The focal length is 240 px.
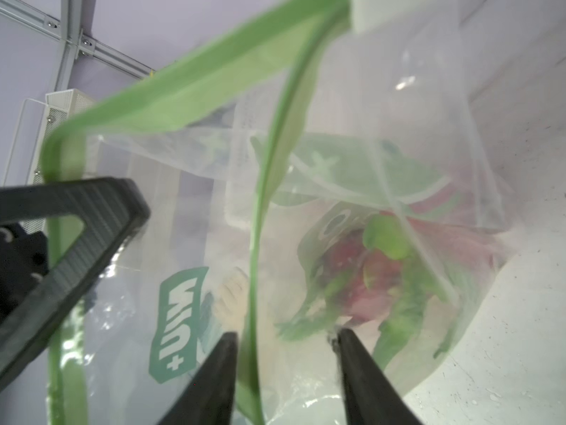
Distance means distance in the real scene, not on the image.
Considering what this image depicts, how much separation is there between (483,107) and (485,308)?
8.21 inches

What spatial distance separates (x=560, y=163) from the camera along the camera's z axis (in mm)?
220

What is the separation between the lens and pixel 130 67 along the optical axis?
2.103 feet

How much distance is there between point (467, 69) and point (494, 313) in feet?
0.863

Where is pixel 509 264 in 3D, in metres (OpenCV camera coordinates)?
(0.228, 0.049, 0.237)

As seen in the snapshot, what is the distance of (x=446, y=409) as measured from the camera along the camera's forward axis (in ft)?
0.852

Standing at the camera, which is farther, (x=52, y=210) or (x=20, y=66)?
(x=20, y=66)

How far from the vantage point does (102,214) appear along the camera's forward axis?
7.7 centimetres

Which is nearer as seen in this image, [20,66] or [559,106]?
[559,106]

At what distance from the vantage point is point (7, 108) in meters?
0.508

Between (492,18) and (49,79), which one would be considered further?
(49,79)

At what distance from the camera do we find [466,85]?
11.19 inches

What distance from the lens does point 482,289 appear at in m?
0.248

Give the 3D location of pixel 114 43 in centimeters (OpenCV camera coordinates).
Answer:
(-41.8, -39.2, 58.6)

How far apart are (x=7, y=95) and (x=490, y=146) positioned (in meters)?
0.871

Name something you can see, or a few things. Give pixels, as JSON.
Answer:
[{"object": "dragon fruit", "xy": [373, 287]}, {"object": "zip-top bag", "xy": [428, 121]}]

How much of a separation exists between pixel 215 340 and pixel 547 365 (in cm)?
35.4

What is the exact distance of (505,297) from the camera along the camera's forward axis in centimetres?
23.6
